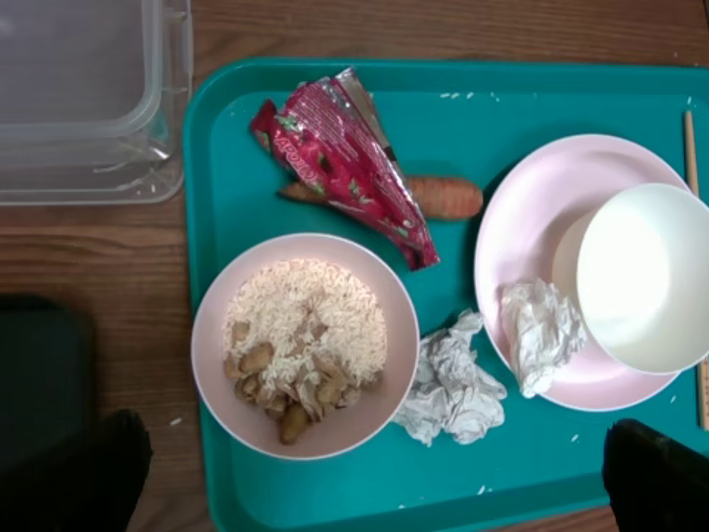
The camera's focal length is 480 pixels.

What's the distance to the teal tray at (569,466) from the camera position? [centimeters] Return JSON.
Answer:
{"answer_cm": 32.7}
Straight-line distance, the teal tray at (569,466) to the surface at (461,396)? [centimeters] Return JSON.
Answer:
{"answer_cm": 11.7}
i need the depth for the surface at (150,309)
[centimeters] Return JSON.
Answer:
{"answer_cm": 28.8}
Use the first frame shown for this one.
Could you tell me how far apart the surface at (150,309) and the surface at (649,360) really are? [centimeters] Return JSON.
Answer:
{"answer_cm": 32.8}
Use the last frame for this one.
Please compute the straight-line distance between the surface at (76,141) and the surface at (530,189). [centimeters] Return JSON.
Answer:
{"answer_cm": 25.6}
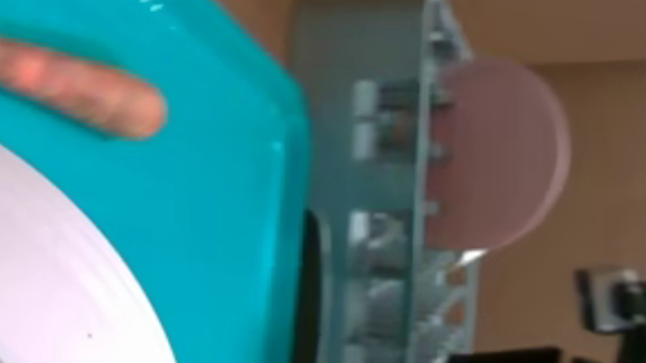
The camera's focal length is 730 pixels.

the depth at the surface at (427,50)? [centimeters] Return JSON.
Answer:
{"answer_cm": 56.3}
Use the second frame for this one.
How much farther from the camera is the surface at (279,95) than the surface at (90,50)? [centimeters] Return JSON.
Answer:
{"answer_cm": 22.1}
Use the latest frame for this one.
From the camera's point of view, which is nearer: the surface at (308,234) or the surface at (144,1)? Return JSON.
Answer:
{"answer": "surface at (144,1)"}
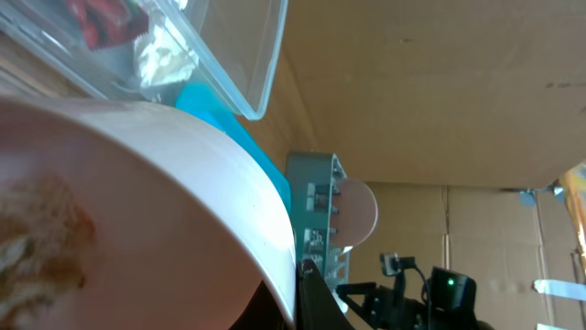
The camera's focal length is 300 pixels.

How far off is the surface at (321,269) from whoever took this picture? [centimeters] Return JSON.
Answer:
{"answer_cm": 60.1}
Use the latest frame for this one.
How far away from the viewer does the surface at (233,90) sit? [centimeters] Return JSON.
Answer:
{"answer_cm": 19.7}
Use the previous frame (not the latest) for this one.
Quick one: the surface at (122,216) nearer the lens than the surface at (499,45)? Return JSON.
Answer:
{"answer": true}
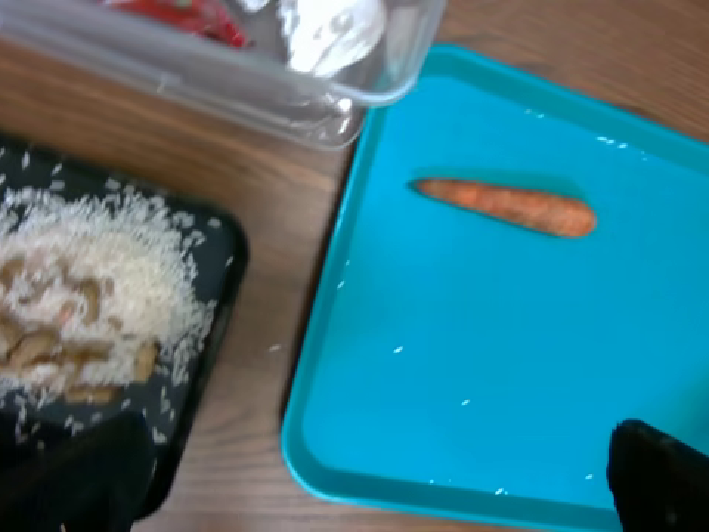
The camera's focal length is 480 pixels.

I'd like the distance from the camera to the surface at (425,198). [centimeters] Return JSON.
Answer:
{"answer_cm": 31.2}
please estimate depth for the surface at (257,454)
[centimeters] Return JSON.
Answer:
{"answer_cm": 32.0}
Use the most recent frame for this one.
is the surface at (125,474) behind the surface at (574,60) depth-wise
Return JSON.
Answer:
{"answer": false}
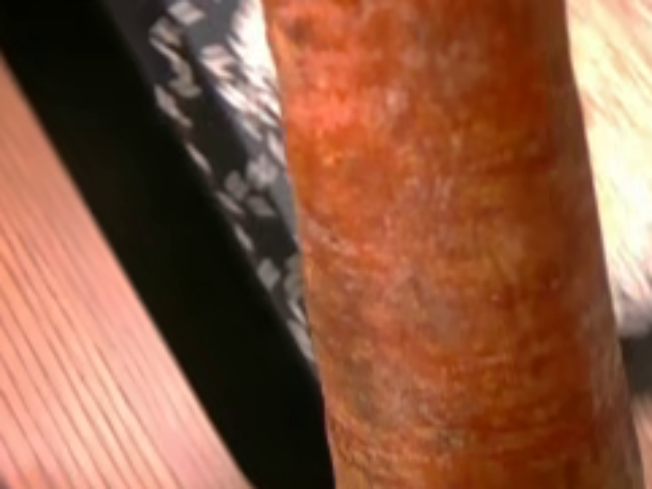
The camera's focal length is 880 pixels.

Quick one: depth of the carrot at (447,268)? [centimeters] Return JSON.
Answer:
{"answer_cm": 6.7}
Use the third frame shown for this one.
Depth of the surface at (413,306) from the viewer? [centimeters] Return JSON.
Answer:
{"answer_cm": 50.5}
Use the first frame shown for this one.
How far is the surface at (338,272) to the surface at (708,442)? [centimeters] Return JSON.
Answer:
{"answer_cm": 31.1}
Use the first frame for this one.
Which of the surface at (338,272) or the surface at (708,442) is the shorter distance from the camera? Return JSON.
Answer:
{"answer": "surface at (338,272)"}
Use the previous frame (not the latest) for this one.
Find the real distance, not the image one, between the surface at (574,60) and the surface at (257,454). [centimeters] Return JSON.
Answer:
{"answer_cm": 34.0}
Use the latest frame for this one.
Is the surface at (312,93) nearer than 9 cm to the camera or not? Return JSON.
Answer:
{"answer": true}
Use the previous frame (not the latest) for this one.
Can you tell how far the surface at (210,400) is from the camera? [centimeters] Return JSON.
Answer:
{"answer_cm": 31.0}
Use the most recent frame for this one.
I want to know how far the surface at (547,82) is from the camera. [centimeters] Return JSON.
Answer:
{"answer_cm": 6.7}
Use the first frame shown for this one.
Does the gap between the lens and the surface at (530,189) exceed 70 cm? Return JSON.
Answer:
{"answer": false}
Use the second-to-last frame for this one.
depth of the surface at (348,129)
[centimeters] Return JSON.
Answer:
{"answer_cm": 29.8}
